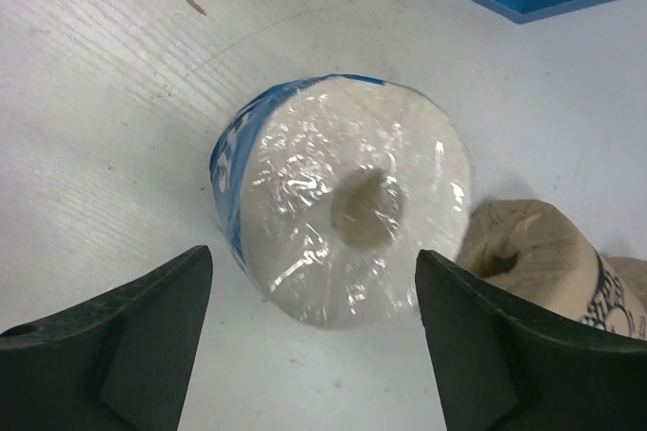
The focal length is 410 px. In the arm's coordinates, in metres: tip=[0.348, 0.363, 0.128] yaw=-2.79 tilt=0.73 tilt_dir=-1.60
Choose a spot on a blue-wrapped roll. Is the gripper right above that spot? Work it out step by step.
Blue-wrapped roll: pixel (348, 232)
Spot straight below the gripper: (299, 239)
Gap right in the image ≈ 0.021 m
Gap up in the image ≈ 0.002 m
Image right, in the arm's axes = (cos(yaw), sin(yaw)) = (cos(-2.79), sin(-2.79)) = (-0.939, -0.344)
Image up, in the arm's axes = (-sin(yaw), cos(yaw)) = (0.344, -0.939)
Move = gap right · image right + gap up · image up = 0.021 · (-0.939, -0.344) + 0.002 · (0.344, -0.939) = (-0.019, -0.009) m
Target = tip + move = (0.348, 0.363) + (-0.019, -0.009) = (0.329, 0.354) m
Length of the move = √((-0.019)² + (-0.009)²) = 0.021 m
Lined up (within 0.02 m)? 0.021 ≥ 0.02, so no
